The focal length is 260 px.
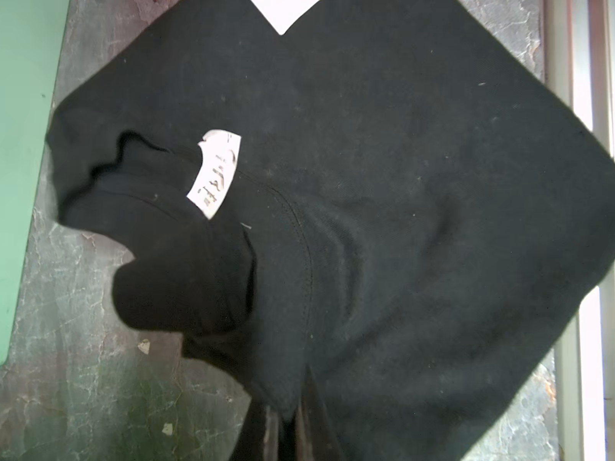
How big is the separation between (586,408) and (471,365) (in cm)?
7.7

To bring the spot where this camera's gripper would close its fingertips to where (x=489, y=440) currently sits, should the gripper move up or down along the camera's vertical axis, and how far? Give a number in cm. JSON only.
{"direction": "down", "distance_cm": 5.2}

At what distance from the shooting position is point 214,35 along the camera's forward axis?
6.28 inches

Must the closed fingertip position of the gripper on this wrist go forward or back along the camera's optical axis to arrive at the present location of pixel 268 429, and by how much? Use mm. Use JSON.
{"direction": "back", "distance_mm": 31}

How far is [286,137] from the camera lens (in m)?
0.151

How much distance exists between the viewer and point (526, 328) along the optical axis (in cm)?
12.4

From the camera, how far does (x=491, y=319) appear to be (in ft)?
0.407

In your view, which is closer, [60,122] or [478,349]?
[478,349]

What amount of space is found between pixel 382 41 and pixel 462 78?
47 millimetres

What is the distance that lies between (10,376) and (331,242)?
0.769 feet

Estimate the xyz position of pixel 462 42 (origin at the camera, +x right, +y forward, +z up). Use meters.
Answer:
(0.084, 0.149, 0.097)

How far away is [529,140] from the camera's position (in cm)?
13.9

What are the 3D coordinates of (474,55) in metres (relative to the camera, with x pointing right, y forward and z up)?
(0.089, 0.148, 0.089)

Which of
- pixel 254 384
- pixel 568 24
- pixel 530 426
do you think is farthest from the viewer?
pixel 568 24

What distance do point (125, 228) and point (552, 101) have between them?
243 mm

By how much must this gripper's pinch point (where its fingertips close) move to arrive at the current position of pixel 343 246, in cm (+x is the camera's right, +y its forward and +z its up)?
(2.6, 3.7, 4.2)

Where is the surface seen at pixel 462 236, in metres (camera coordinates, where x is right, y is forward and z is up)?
(0.073, 0.130, -0.003)

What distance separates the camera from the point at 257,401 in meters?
0.073

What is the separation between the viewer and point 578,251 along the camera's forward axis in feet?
0.421

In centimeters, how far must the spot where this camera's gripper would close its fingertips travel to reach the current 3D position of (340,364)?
3.6

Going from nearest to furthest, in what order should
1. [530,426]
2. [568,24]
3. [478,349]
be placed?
[478,349] → [530,426] → [568,24]

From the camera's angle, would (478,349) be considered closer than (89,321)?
Yes

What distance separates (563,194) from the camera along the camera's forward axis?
0.134 m

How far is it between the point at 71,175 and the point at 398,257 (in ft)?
0.643

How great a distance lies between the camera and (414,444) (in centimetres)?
11.9

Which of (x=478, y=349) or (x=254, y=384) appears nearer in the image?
(x=254, y=384)

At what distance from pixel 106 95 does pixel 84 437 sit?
0.210 meters
